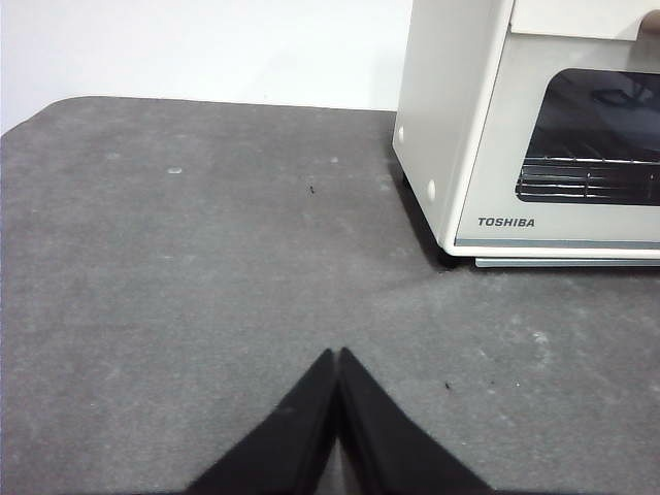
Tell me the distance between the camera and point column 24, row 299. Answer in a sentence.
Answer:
Relative to the camera, point column 24, row 299 sits at a depth of 31.0cm.
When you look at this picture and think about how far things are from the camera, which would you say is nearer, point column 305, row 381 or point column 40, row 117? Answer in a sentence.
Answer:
Comparing how far point column 305, row 381 and point column 40, row 117 are from the camera, the nearer is point column 305, row 381.
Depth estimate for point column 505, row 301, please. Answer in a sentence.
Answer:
The distance from the camera to point column 505, row 301 is 34.7cm.
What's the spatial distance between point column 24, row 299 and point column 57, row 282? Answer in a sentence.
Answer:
The distance of point column 24, row 299 from point column 57, row 282 is about 2.3cm.
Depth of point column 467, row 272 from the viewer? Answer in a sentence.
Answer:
Along the camera's viewing axis, point column 467, row 272 is 37.4cm out.
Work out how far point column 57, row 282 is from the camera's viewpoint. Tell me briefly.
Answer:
From the lens, point column 57, row 282 is about 32.7cm away.
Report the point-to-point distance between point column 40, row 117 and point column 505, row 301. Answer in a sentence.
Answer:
A string stretched from point column 40, row 117 to point column 505, row 301 would measure 59.6cm.
